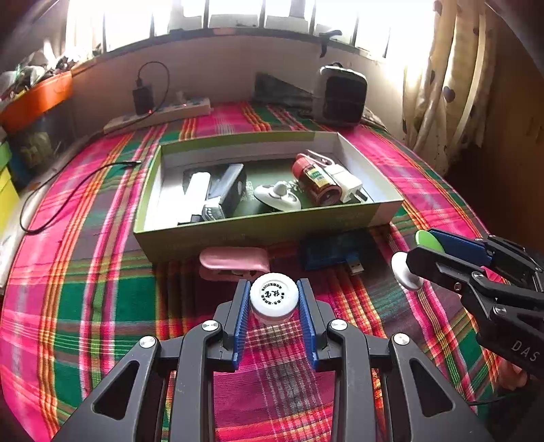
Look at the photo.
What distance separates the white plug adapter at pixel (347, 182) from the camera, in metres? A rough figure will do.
Maybe 0.21 metres.

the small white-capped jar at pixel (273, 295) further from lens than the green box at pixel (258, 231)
No

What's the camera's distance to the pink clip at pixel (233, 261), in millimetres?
133 millimetres from the camera.

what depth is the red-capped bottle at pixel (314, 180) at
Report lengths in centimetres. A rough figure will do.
It's 19 centimetres away.

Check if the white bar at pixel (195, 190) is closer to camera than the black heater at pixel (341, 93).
Yes

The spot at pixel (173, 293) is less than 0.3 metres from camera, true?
Yes

